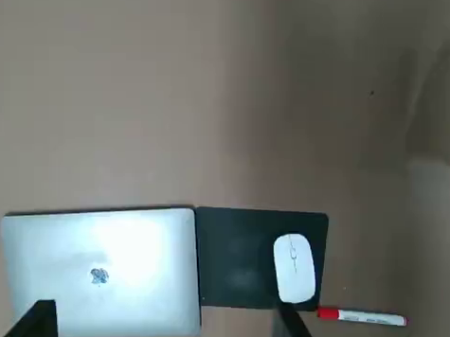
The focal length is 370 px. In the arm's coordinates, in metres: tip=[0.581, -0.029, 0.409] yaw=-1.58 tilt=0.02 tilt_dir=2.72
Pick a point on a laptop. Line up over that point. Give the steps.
Laptop: pixel (117, 270)
Where the gripper would land: (188, 181)
Error right in the picture: about -0.112 m
Error up in the picture: about -0.140 m
Picture right, in the arm's axes = (cos(yaw), sin(yaw)) = (cos(-1.58), sin(-1.58)) = (-0.009, -1.000)
Picture up, in the arm's axes = (-sin(yaw), cos(yaw)) = (1.000, -0.009)
Move = error right * picture right + error up * picture up = -0.112 * (-0.009, -1.000) + (-0.140) * (1.000, -0.009) = (-0.139, 0.113) m
New position = tip + move = (0.581, -0.029) + (-0.139, 0.113) = (0.442, 0.084) m
Length of the move = sqrt((-0.139)^2 + 0.113^2) = 0.179 m
Lined up before the move (within 0.02 m)? 0.179 >= 0.02, so no
